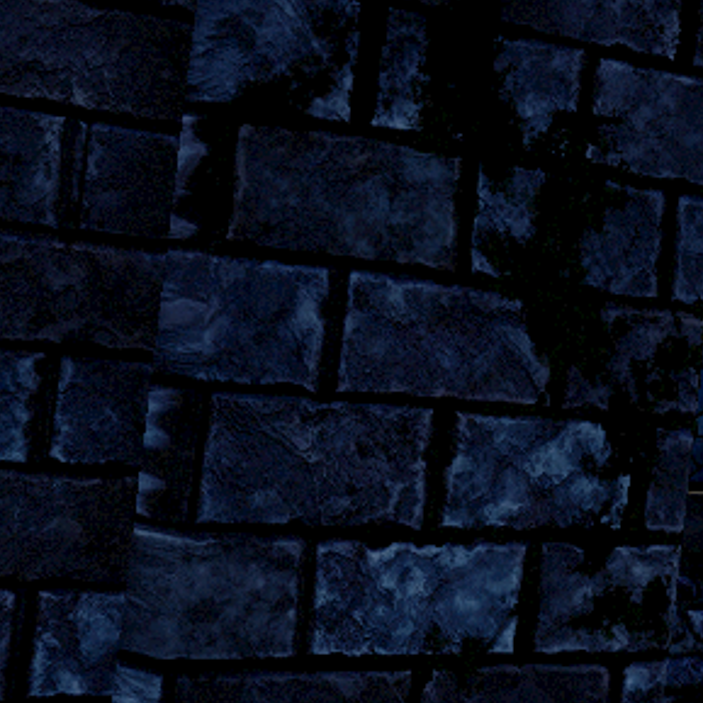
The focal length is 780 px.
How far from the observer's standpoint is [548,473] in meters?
1.16

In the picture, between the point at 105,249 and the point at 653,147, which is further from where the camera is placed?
the point at 105,249

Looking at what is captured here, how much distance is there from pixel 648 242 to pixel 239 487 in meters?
0.70

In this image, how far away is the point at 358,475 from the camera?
44.2 inches

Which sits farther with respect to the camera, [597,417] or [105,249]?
[105,249]

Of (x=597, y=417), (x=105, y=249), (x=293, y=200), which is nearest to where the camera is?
(x=293, y=200)

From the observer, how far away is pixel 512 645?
1.17m

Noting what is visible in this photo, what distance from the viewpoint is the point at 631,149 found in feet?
3.71

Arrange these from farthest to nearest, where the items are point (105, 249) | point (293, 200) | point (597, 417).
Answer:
point (105, 249)
point (597, 417)
point (293, 200)

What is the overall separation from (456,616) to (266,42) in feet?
2.80

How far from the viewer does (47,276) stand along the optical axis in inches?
52.7

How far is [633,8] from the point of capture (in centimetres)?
111

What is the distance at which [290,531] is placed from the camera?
1.12m

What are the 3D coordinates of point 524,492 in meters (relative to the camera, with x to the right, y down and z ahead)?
(0.27, 0.21, 1.15)

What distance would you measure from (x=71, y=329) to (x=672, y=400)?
38.0 inches

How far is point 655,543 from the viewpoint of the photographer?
1.19 m

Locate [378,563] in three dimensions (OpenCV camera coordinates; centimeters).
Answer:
(5, 30, 114)

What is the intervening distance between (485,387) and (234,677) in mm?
519

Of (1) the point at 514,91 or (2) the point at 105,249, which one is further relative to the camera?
(2) the point at 105,249

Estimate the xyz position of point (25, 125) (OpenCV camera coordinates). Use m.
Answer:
(-0.49, -0.36, 1.32)

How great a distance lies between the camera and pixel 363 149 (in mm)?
1087

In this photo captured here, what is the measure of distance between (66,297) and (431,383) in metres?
0.62

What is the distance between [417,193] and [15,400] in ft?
2.37
